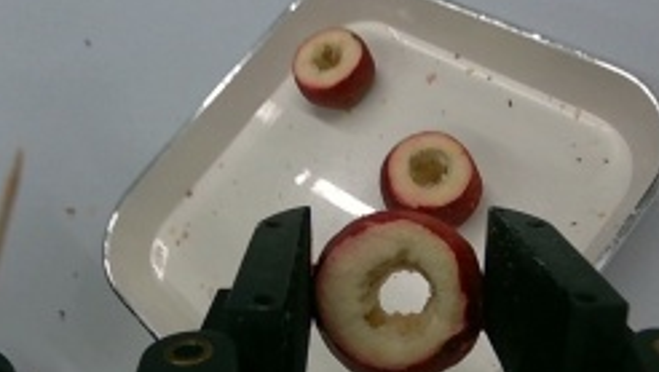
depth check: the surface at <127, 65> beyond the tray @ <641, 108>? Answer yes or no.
yes

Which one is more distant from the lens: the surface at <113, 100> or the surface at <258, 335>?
the surface at <113, 100>

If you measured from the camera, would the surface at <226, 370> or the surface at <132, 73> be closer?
the surface at <226, 370>

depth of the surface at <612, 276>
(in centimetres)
16.1 centimeters

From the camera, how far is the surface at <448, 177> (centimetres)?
17.0 centimeters

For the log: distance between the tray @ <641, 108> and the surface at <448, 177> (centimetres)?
5.8 centimeters

